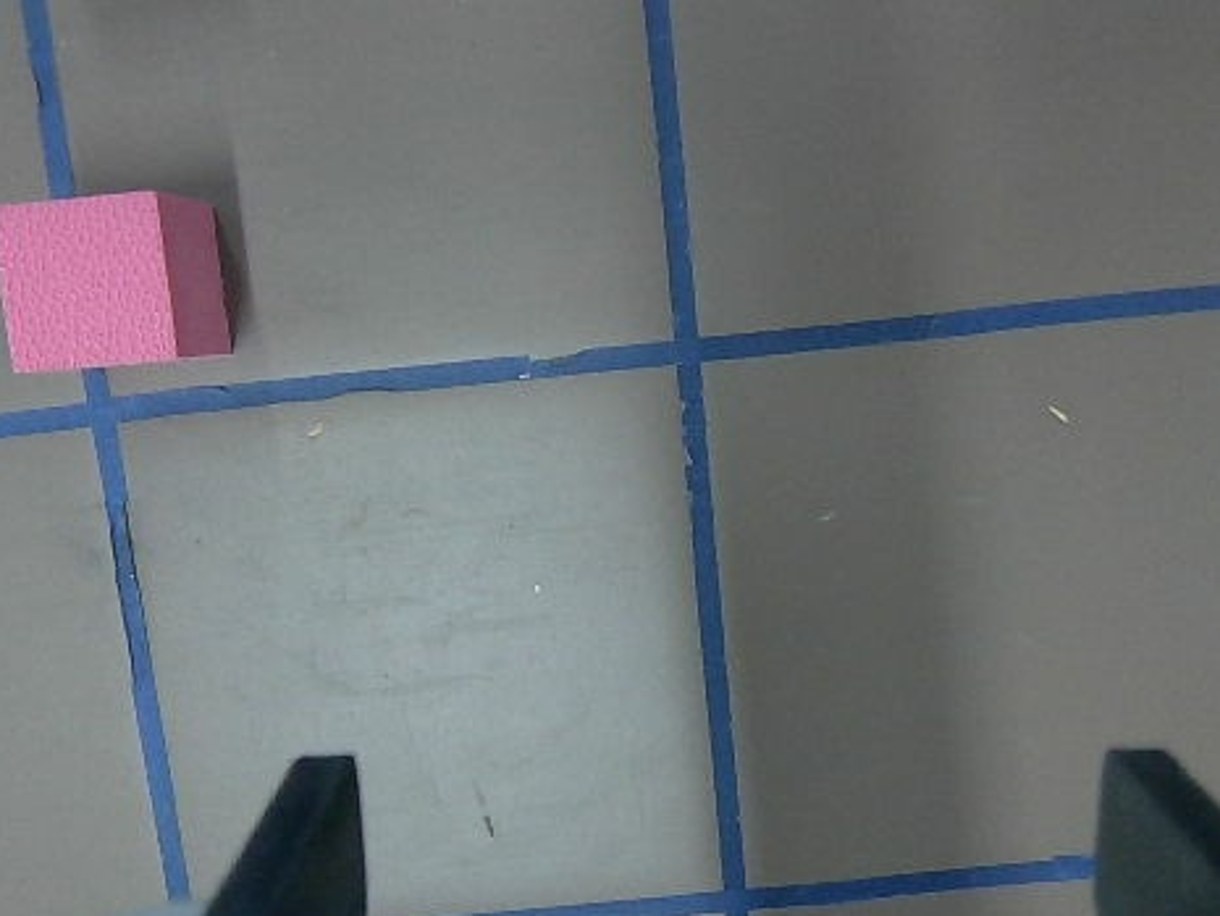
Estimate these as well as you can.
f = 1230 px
The estimated width of the pinkish-red block is 7.9cm.
The distance between the lens and the pinkish-red block is 43.2cm.
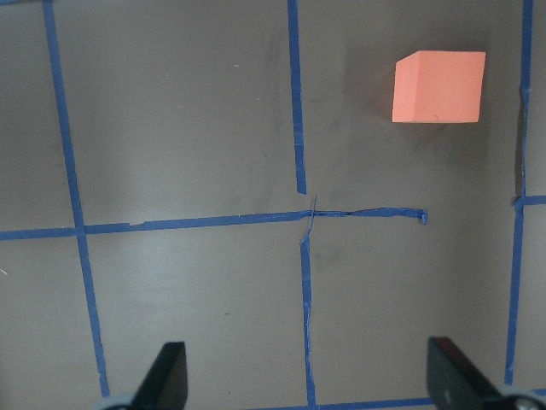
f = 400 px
The estimated width of the orange block is 8.1cm.
The distance between the lens and the orange block is 34.8cm.
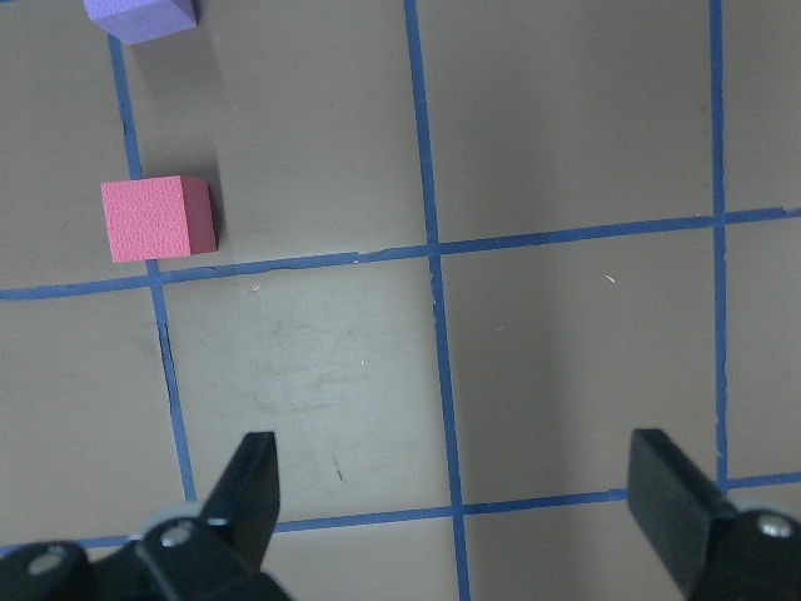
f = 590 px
The distance between the lens and the pinkish-red block is 43.2cm.
